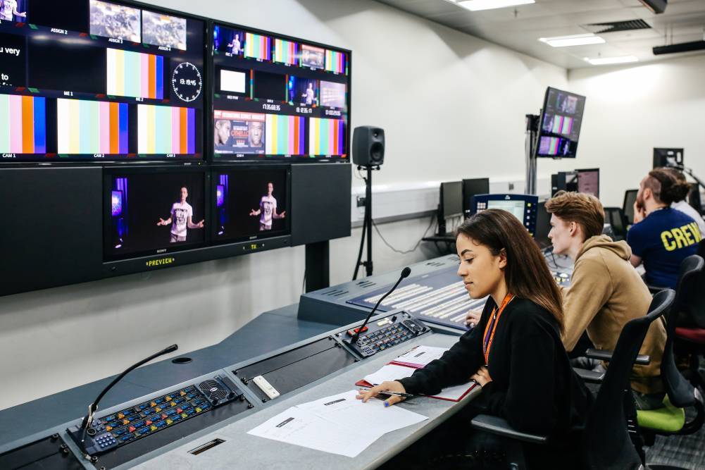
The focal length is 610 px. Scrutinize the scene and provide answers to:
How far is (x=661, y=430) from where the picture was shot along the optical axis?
7.05 feet

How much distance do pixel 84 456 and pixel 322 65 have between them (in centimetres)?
252

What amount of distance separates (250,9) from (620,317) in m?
2.70

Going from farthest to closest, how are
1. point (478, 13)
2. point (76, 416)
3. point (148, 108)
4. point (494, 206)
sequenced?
point (478, 13) → point (494, 206) → point (148, 108) → point (76, 416)

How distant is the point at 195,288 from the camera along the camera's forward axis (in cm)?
341

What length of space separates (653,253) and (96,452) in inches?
129

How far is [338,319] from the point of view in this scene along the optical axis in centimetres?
249

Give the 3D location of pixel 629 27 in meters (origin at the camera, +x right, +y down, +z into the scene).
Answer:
(2.70, -2.02, 5.90)

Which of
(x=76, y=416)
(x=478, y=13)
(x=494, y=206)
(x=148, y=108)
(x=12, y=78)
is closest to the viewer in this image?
(x=76, y=416)

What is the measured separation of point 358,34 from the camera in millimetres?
4551

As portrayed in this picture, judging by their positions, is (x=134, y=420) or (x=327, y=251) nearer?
(x=134, y=420)

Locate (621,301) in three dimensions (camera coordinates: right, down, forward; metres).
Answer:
(0.98, 0.24, 2.20)

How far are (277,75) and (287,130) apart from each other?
0.92ft

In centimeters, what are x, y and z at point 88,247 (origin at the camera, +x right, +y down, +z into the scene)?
(-104, 5, 239)

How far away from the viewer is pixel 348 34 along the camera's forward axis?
4441 millimetres

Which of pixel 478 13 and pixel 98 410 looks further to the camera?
pixel 478 13

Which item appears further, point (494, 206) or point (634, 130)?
point (634, 130)

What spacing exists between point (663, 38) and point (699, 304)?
14.9 feet

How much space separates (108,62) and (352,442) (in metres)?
1.85

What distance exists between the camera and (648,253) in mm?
3590

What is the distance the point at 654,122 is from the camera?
809 cm

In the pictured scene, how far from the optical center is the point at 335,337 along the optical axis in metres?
2.05

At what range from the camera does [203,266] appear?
3.43m
